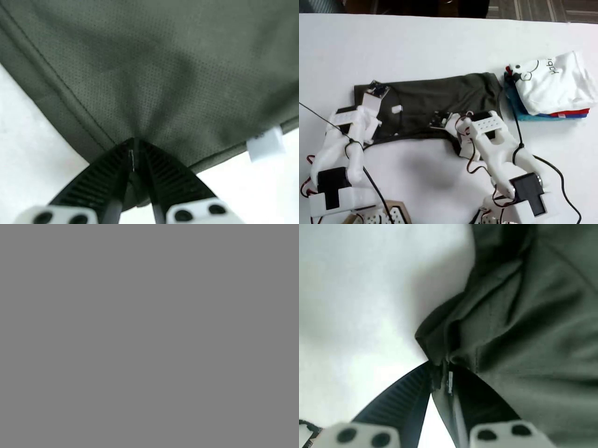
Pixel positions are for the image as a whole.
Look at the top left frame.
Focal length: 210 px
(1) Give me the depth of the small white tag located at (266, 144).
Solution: 11.7 centimetres
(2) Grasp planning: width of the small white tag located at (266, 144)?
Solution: 1.3 centimetres
